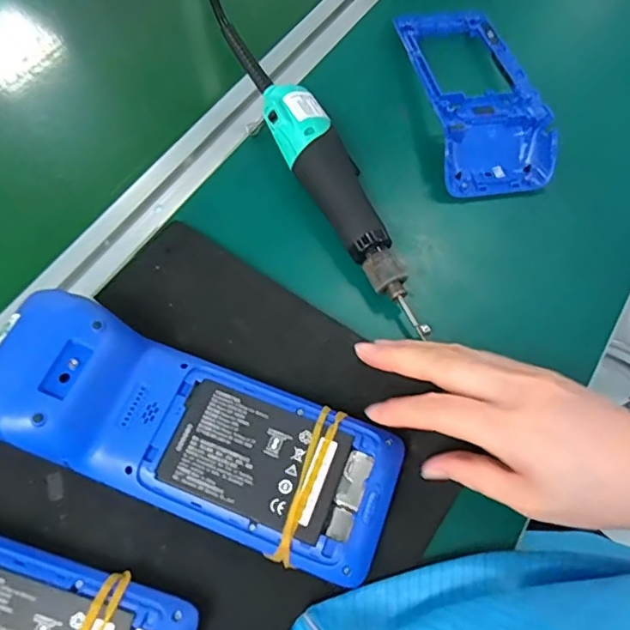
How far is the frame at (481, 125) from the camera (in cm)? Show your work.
Edges: (454, 12), (513, 193)
Actual size parallel to the image plane: about 15.1 cm
Size in pixels = sqrt((513 - 454)^2 + (193 - 12)^2) = 190 px
Focal length: about 550 px
Distance = focal length * actual size / size in pixels = 550 * 15.1 / 190 = 43.7 cm
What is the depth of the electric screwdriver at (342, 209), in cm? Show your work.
Edges: (280, 84), (419, 336)
Actual size parallel to the image plane: about 19.6 cm
Size in pixels = sqrt((419 - 280)^2 + (336 - 84)^2) = 288 px
Distance = focal length * actual size / size in pixels = 550 * 19.6 / 288 = 37.4 cm
